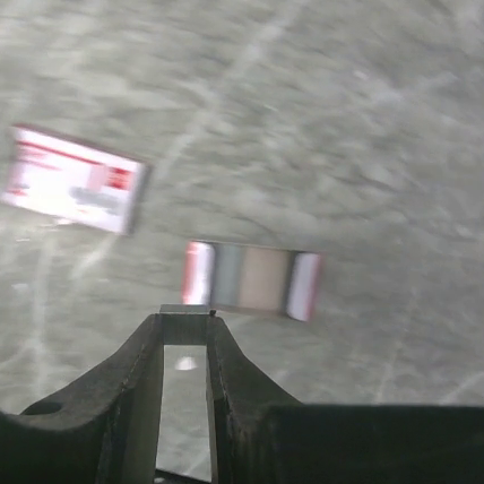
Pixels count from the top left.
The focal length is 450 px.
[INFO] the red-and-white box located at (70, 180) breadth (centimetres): 3.9
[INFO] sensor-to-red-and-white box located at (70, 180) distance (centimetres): 22.4
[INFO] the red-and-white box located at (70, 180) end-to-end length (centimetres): 6.4
